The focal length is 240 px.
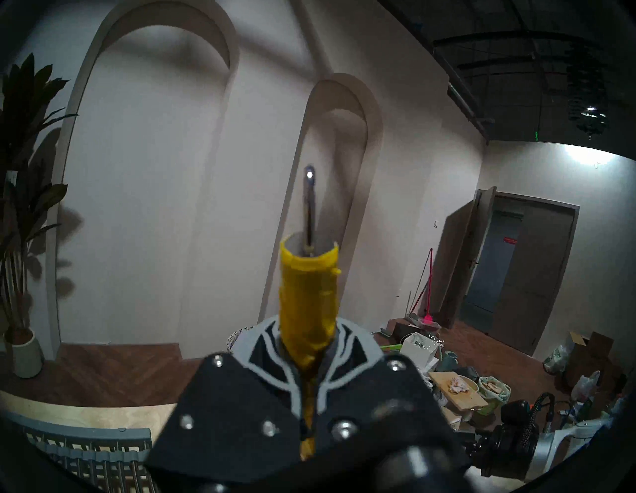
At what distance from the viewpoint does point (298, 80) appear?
4.843 feet

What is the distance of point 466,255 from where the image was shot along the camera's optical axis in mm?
3609

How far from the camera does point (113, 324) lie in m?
1.352

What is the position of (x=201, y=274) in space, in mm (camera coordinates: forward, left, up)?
(1443, 678, -181)

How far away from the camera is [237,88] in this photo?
4.225 ft

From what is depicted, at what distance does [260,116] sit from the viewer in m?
1.405

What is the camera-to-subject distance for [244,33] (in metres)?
1.215

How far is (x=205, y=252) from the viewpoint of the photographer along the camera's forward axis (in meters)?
1.424

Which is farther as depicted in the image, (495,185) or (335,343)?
(495,185)

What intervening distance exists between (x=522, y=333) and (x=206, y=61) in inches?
180.04

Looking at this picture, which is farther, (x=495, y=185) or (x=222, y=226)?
(x=495, y=185)

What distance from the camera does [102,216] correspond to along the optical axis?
121.0 cm

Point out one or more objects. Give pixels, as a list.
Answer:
- grey slatted rack (86,454)

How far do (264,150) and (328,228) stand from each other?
919mm

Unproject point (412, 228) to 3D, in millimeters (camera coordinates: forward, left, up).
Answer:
(2540, -1070, 170)

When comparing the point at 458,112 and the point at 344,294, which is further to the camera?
the point at 458,112

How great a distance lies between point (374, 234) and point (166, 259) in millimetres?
1689

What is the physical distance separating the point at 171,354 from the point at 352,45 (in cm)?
254.7
